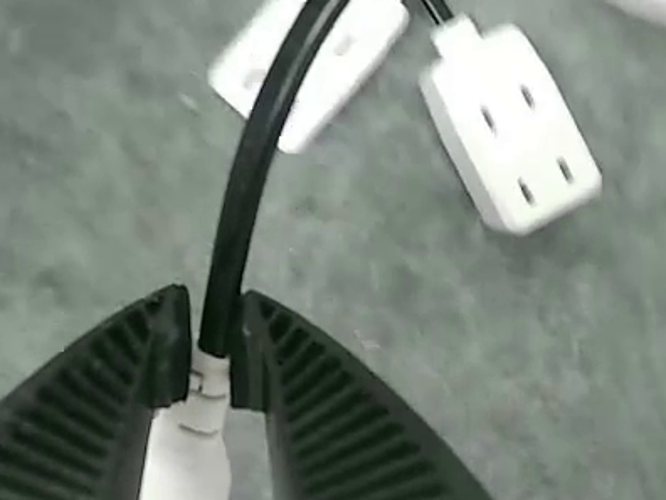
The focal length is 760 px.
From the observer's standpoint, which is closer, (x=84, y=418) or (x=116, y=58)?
(x=84, y=418)

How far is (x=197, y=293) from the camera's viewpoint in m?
0.217

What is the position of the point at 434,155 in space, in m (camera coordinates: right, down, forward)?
(0.029, -0.027, 0.222)

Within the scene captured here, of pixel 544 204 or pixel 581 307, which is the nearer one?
pixel 544 204

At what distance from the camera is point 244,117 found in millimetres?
195

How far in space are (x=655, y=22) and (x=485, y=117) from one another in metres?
0.065

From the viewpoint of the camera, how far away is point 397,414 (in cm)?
10.3

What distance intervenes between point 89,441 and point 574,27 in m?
0.184

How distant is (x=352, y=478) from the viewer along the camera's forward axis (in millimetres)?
93

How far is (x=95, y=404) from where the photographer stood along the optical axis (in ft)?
0.326

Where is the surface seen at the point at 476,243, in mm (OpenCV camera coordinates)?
(42, -2, 228)

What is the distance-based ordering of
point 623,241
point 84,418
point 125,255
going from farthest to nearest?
1. point 623,241
2. point 125,255
3. point 84,418

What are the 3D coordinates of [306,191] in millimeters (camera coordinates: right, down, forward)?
(-7, -17, 218)

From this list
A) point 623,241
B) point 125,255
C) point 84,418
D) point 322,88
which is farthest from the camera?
point 623,241

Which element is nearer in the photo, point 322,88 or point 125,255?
point 322,88

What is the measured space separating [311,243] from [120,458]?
0.437ft

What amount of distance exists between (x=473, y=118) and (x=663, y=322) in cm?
9.2

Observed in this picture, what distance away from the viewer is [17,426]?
9.4cm

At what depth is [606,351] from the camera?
0.240 meters

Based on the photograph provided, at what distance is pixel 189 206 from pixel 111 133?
0.097 ft

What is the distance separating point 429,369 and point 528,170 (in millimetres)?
67

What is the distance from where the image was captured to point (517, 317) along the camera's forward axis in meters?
0.234

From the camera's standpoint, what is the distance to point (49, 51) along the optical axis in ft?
0.656
